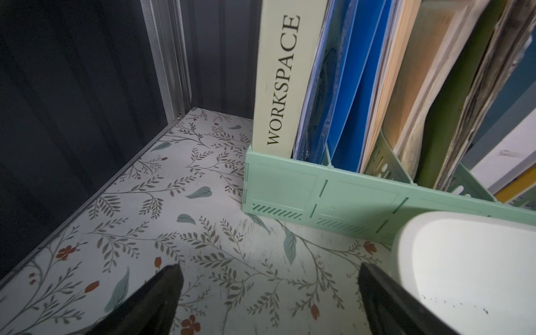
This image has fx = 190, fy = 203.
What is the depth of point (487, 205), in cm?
17.5
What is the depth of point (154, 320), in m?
0.08
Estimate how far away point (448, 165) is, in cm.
19.3
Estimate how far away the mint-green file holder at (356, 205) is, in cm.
21.4
